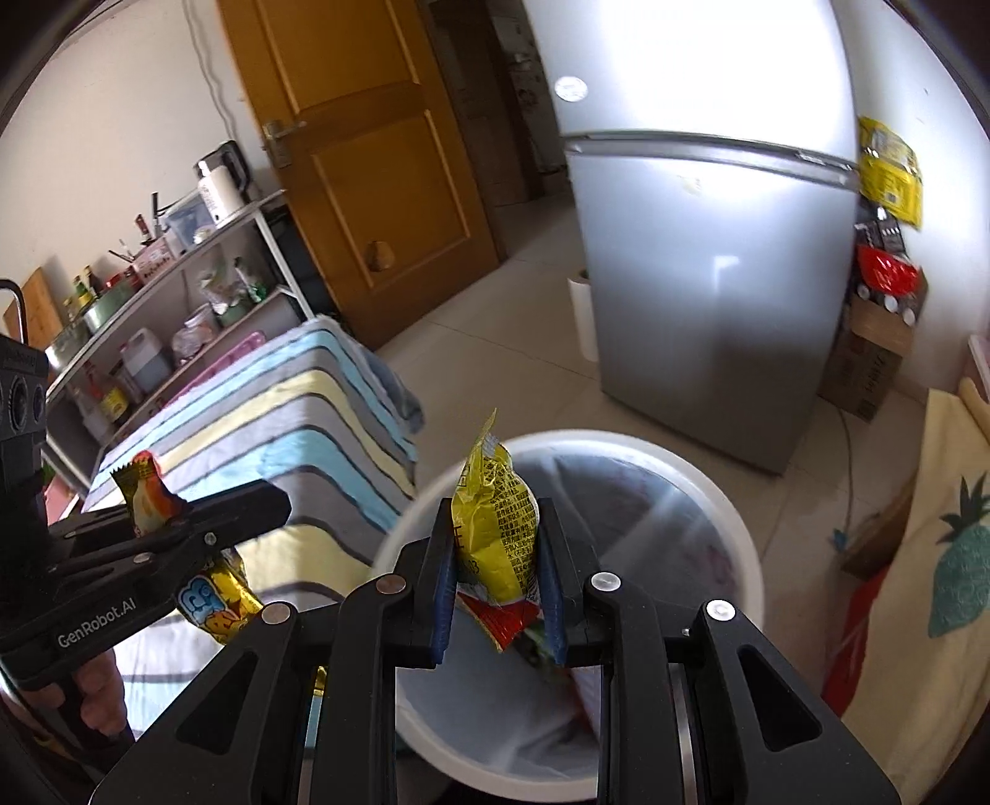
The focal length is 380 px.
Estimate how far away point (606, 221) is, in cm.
56.4
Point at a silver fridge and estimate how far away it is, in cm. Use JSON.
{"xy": [706, 121], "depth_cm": 32.3}
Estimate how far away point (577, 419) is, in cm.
90.8
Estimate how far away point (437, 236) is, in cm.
140.9
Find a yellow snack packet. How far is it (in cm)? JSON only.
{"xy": [493, 507], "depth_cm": 9.4}
